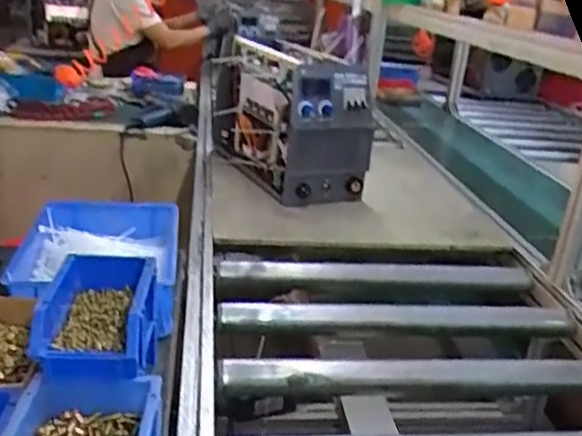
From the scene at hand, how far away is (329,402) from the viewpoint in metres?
1.137

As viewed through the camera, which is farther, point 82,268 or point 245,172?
point 245,172

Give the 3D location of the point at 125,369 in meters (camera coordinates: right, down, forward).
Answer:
(-0.159, 0.146, 0.599)

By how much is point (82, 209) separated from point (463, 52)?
73.31 inches

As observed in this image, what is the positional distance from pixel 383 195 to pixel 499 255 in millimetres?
286

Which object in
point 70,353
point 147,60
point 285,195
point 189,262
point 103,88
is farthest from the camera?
point 147,60

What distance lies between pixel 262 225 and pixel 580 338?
24.18 inches

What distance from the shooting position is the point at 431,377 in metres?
0.863

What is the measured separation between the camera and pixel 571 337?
41.20 inches

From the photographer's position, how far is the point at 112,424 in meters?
0.595

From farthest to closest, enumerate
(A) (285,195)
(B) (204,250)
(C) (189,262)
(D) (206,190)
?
(D) (206,190)
(A) (285,195)
(B) (204,250)
(C) (189,262)

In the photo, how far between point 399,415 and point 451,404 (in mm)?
103

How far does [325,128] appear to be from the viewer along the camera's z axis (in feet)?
4.306

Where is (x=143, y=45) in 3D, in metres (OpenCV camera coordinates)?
(-0.548, -0.642, 2.315)

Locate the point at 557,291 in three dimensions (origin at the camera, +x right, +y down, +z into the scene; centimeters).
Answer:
(46.4, 12.8, 108.6)

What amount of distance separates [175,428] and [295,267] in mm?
451

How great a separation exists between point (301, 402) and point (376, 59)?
4.944ft

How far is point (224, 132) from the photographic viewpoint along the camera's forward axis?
1599 mm

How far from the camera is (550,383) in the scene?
0.899 m

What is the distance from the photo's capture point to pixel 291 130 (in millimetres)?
1283

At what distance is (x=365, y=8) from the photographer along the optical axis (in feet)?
8.745

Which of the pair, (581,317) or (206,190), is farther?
(206,190)

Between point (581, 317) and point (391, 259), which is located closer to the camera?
point (581, 317)
